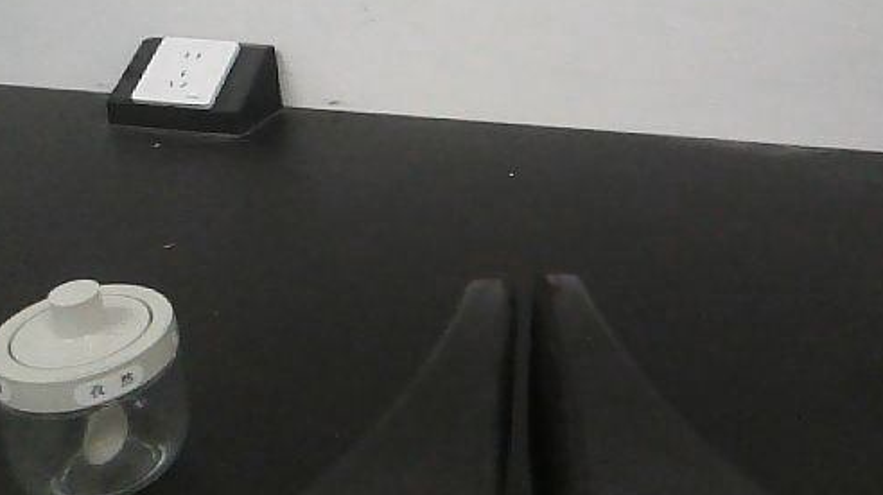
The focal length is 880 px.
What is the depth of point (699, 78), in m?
0.860
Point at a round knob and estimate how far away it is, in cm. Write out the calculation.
Location: (78, 302)
Edge pixels: (70, 281), (81, 334)
Span in the image = sqrt((81 - 70)^2 + (334 - 281)^2) = 54 px
True span ≈ 2.6 cm
Depth = focal length * true span / span in the image = 880 * 2.6 / 54 = 42.4 cm
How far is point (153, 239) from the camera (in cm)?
66.7
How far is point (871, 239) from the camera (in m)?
0.683
